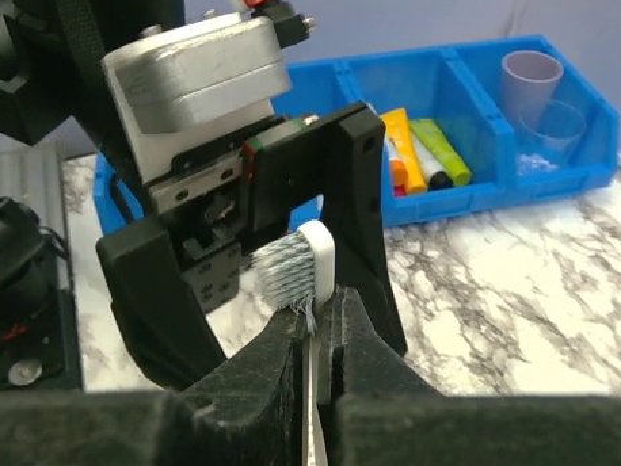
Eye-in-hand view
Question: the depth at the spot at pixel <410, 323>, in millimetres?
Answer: 566 millimetres

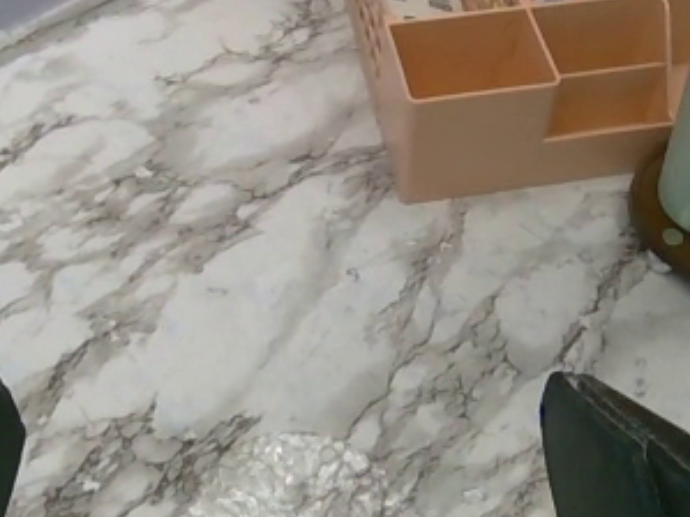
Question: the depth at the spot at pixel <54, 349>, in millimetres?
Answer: 494 millimetres

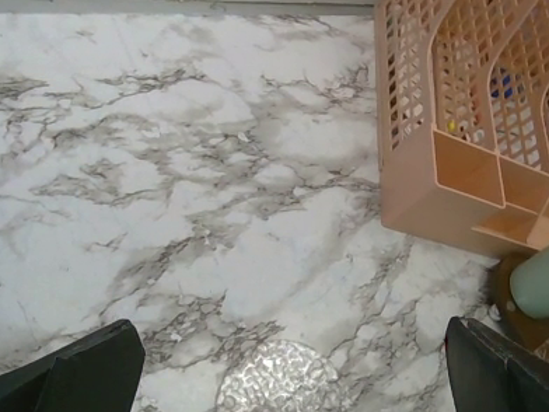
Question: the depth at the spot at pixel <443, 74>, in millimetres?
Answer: 680 millimetres

